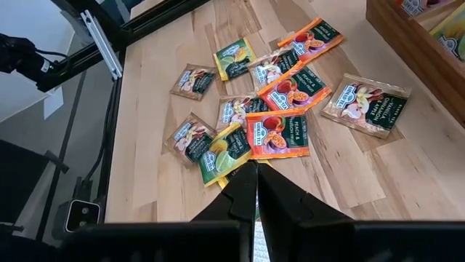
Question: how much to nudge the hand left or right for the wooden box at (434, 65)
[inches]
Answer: 7 in right

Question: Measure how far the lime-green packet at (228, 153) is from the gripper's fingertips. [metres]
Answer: 0.20 m

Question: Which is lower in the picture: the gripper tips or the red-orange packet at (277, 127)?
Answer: The gripper tips

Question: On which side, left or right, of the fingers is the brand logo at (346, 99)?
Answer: Right

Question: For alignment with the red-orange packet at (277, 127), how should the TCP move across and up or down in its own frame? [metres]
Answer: 0.04 m right, then 0.04 m down

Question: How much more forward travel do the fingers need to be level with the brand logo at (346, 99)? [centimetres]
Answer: 18 cm

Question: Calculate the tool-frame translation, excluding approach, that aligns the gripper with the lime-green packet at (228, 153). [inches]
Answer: 1 in left, then 3 in down

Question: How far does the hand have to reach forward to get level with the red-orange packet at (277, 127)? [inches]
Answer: 7 in

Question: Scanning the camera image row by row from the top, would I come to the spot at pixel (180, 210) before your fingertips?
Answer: No

